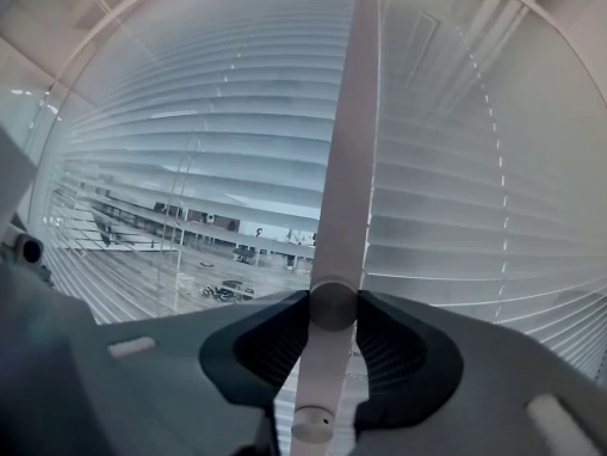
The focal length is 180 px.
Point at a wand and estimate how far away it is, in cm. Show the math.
Location: (351, 115)
Endpoints: (316, 240), (366, 248)
Span in the image = sqrt((366 - 316)^2 + (248 - 240)^2) = 51 px
True span ≈ 3.2 cm
Depth = focal length * true span / span in the image = 180 * 3.2 / 51 = 11.3 cm
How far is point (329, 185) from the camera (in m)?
0.11
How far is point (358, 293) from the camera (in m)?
0.10
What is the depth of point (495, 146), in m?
0.16
